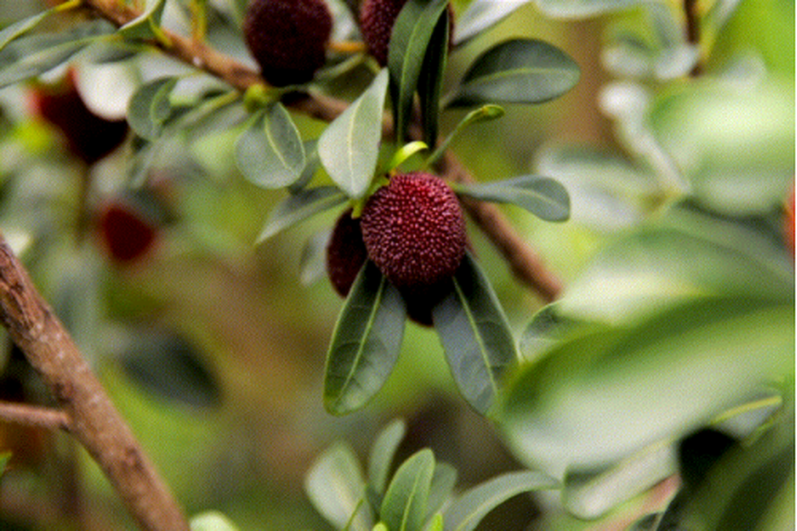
Determine the physical width of the sunlit leaf at pixel [474, 336]. In inches, please. Just the number. -> 0.6
Not the length, the width: how wide is the bayberry fruit at pixel [414, 231], in inches? Just the number. -> 1.0
Give me the range from the camera to the sunlit leaf at pixel [474, 336]. In inches, please. Just the number. -> 11.2
